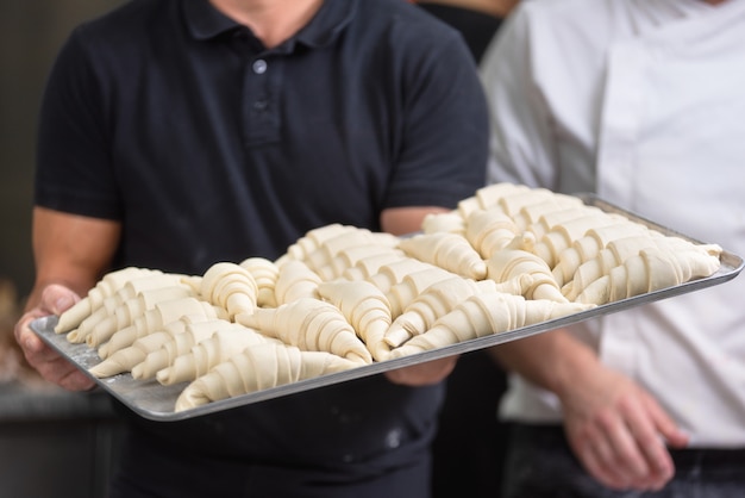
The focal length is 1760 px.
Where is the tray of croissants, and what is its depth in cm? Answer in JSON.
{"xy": [374, 298], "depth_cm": 171.6}
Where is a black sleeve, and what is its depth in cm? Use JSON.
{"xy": [442, 126], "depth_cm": 202.6}
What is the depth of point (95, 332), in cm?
171.9
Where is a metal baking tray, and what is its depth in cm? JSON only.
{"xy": [164, 399], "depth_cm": 162.7}
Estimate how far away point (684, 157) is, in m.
2.210
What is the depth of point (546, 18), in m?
2.303
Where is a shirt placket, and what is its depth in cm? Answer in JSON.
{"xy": [261, 99], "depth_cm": 201.7}
